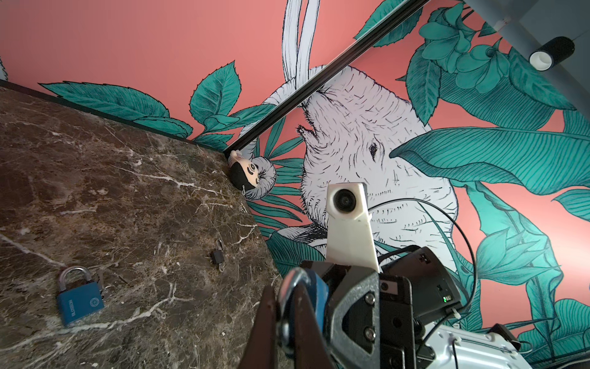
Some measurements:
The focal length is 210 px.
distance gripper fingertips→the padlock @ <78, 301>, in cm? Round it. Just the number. 31
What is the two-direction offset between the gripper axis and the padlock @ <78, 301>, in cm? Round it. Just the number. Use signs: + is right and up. [-25, -15]
